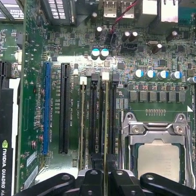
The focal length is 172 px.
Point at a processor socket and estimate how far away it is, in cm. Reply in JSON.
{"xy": [157, 157], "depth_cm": 17.2}
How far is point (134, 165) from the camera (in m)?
0.172
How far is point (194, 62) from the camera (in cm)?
18.7
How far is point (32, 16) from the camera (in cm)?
12.1
